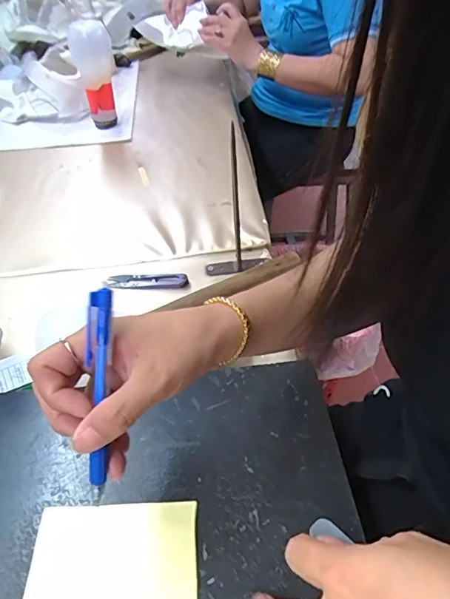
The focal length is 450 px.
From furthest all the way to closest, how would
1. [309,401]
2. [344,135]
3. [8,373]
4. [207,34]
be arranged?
1. [344,135]
2. [207,34]
3. [8,373]
4. [309,401]

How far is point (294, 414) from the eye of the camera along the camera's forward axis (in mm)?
386

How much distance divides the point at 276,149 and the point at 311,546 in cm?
101.8

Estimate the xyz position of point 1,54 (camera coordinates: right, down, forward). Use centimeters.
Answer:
(-51.2, -56.1, 103.3)

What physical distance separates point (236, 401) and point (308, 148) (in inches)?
34.70

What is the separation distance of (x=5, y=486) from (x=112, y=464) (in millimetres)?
140

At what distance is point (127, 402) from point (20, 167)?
2.190 ft

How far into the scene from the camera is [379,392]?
0.499 metres

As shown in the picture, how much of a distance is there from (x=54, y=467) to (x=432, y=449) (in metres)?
0.289

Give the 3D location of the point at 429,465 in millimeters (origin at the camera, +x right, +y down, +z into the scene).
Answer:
(150, 122, 331)

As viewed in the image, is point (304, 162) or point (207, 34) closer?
point (207, 34)

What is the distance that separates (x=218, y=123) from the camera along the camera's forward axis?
0.877 meters

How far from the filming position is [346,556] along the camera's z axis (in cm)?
20.8

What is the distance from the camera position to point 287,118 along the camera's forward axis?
1.052 meters

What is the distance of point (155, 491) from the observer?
0.345 metres

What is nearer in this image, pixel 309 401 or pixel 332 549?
pixel 332 549

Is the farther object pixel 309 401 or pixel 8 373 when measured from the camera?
pixel 8 373

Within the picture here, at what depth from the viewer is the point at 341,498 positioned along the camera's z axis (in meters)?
0.337

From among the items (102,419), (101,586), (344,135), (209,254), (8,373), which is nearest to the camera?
(102,419)

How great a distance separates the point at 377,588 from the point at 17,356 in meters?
0.399

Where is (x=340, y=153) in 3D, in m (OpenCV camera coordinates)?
(0.289, -0.365, 1.128)

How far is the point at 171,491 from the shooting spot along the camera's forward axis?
0.345 meters

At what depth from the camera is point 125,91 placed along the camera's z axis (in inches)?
38.69
